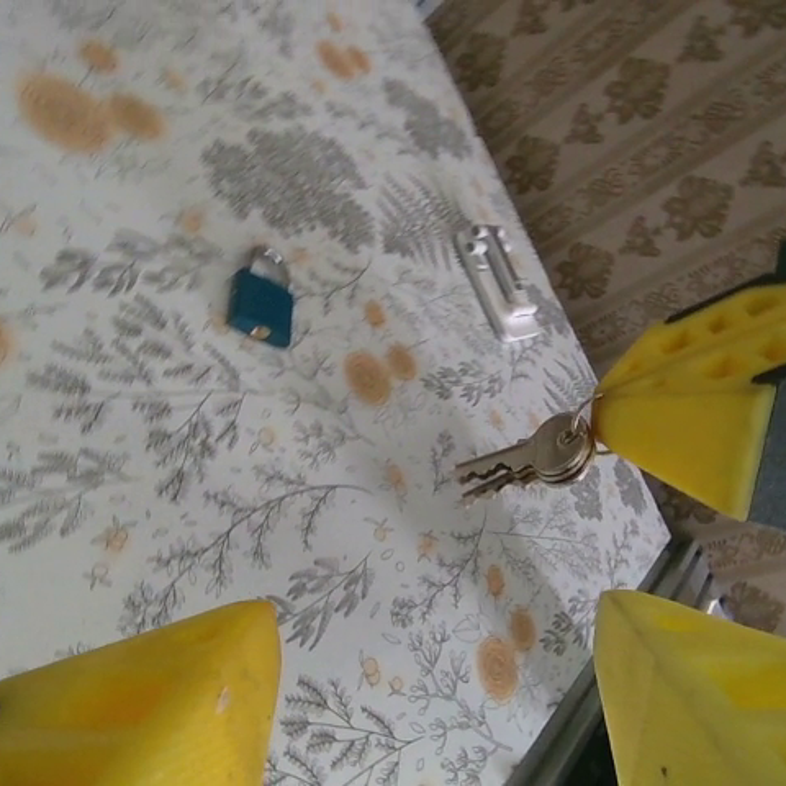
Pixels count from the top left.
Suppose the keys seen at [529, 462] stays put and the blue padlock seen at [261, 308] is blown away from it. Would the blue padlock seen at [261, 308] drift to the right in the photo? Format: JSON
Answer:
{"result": "no"}
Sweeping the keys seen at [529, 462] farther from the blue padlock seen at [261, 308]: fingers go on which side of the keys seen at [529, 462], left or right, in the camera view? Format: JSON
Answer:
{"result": "left"}
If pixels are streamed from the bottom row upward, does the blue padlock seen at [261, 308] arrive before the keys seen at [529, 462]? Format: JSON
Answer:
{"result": "no"}
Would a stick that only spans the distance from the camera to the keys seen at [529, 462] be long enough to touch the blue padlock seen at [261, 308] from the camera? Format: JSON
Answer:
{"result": "no"}
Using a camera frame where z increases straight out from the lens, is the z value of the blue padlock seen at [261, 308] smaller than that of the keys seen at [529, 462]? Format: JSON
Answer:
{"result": "no"}
